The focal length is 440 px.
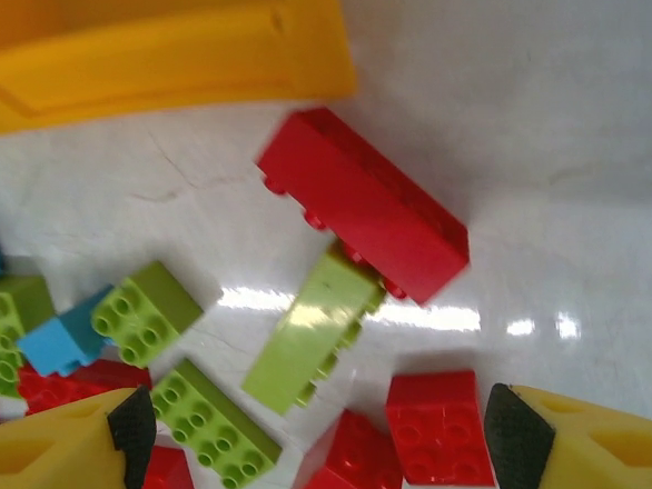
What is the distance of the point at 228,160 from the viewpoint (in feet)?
0.525

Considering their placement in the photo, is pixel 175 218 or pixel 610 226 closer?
pixel 610 226

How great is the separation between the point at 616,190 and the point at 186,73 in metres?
0.127

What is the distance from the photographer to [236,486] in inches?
7.86

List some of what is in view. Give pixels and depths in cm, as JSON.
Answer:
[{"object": "orange bin", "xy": [151, 43], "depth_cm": 10.8}, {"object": "long red brick", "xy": [362, 206], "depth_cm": 11.8}]

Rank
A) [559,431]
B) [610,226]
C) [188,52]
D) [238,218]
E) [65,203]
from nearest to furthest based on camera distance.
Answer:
1. [559,431]
2. [188,52]
3. [610,226]
4. [238,218]
5. [65,203]

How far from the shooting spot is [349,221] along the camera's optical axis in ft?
0.395

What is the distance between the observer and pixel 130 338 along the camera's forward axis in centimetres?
17.7

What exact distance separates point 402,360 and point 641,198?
0.094 m

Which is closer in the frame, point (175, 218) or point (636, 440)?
point (636, 440)

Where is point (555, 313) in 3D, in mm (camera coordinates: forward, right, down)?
(147, 76, 23)

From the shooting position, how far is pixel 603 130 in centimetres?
12.6

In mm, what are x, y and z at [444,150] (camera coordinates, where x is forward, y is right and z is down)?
(139, 37, -30)

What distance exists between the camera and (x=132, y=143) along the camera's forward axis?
0.168 meters

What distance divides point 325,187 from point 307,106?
41 millimetres

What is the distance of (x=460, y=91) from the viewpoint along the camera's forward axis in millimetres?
132

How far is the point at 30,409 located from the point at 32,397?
10mm

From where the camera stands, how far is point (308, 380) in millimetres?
145
